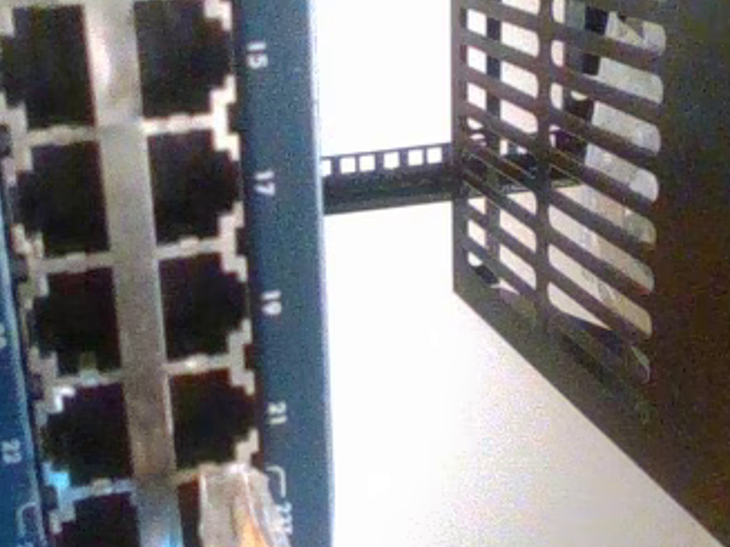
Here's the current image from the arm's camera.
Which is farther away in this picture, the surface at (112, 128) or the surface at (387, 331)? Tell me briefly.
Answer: the surface at (387, 331)
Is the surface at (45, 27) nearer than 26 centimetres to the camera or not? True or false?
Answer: True
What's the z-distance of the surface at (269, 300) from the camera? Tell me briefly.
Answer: It's about 15.7 centimetres away.
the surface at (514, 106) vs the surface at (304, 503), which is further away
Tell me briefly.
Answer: Probably the surface at (514, 106).
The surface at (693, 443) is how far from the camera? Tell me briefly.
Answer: 40.3 centimetres or so.
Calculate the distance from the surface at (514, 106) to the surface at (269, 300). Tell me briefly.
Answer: Looks like 37.8 centimetres.
